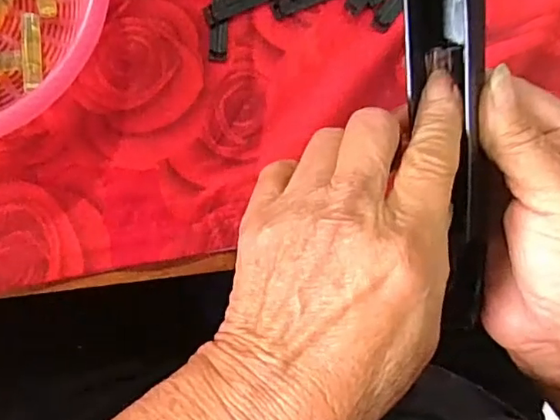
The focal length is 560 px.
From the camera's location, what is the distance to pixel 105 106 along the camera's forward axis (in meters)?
0.292

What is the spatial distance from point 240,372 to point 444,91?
140 millimetres

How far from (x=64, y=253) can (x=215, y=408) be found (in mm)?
134

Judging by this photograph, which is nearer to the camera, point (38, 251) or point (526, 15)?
point (38, 251)

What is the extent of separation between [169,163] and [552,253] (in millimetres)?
185

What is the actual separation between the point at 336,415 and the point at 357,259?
0.183 ft

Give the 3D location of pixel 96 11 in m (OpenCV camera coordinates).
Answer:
(-0.085, -0.092, 0.255)

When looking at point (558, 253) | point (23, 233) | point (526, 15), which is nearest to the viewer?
point (558, 253)

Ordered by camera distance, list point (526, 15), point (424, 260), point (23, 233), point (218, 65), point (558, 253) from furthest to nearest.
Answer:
point (526, 15) > point (218, 65) > point (23, 233) > point (558, 253) > point (424, 260)

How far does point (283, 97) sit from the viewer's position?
32.2cm

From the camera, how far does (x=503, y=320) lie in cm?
26.2

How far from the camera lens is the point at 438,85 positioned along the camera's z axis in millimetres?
244

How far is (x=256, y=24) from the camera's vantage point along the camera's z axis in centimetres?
32.4

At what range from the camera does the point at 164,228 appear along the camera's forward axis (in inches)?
11.71

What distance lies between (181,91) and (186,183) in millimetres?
51

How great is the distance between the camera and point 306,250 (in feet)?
0.688

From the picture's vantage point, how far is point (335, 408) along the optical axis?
0.200 m

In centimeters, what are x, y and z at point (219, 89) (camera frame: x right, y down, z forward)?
(-3.5, -6.7, 31.4)

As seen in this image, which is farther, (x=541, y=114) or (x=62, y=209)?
(x=62, y=209)

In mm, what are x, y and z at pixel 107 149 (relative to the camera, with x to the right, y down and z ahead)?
(-93, -32, 295)

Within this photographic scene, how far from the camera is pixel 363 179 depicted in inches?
8.55

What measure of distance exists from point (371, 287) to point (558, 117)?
0.116 meters

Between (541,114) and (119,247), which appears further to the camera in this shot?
(119,247)
